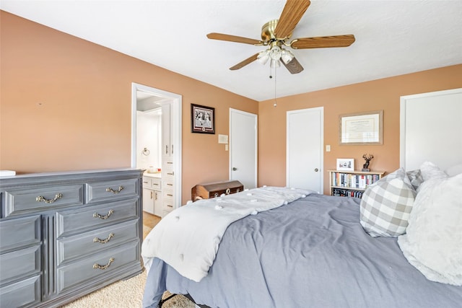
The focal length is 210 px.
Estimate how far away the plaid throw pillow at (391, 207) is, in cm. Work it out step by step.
Edges: (396, 170), (396, 237)
Physical span ≈ 36.2 cm
Span in pixels = 237 - 170 = 67 px
Depth = focal length * physical span / span in pixels = 210 * 36.2 / 67 = 113.5 cm
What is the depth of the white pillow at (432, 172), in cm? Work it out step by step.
Edges: (420, 174), (447, 174)
Physical span ≈ 18.9 cm
Span in pixels = 447 - 420 = 27 px
Depth = focal length * physical span / span in pixels = 210 * 18.9 / 27 = 147.0 cm
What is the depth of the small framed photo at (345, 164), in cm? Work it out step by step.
Edges: (336, 164), (354, 164)
Physical span ≈ 31.7 cm
Span in pixels = 354 - 336 = 18 px
Depth = focal length * physical span / span in pixels = 210 * 31.7 / 18 = 369.8 cm
